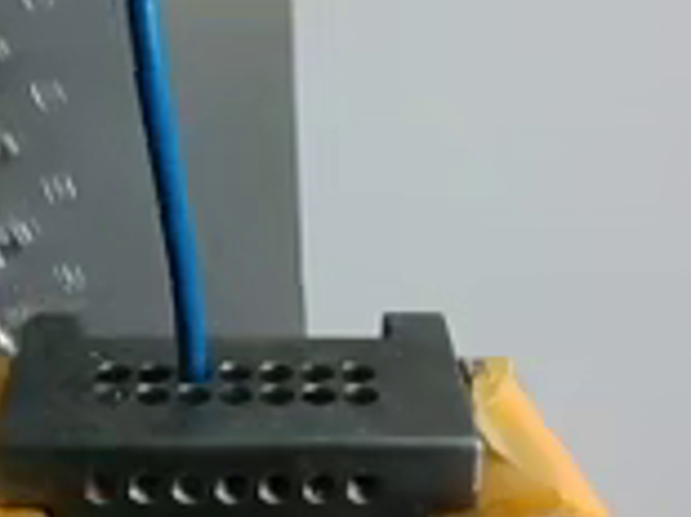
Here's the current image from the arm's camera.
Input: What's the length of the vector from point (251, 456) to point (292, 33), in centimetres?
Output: Around 16.3 centimetres.
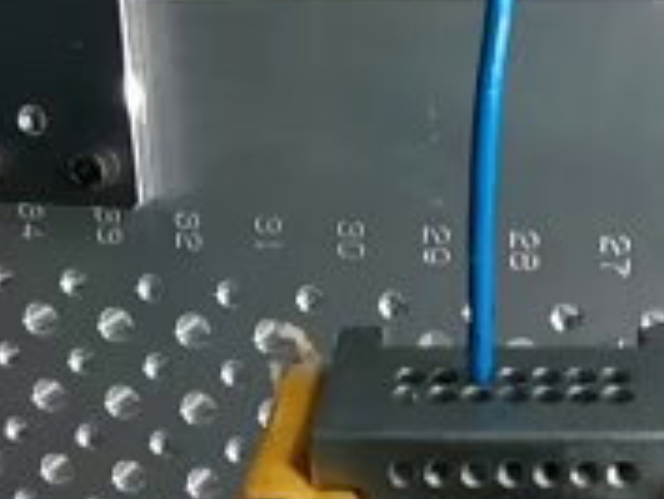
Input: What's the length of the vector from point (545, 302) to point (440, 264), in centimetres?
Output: Around 2.5 centimetres.
